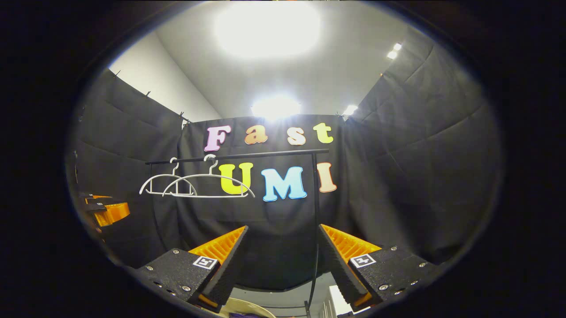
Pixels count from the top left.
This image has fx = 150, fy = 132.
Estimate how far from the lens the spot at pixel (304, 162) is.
117.1 cm
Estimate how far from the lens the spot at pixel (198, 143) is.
122.9 cm
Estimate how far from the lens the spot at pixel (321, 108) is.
302.3 cm
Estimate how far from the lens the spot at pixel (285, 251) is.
86.1 cm
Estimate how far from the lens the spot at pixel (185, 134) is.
126.7 cm
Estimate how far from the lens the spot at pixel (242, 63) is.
163.8 cm
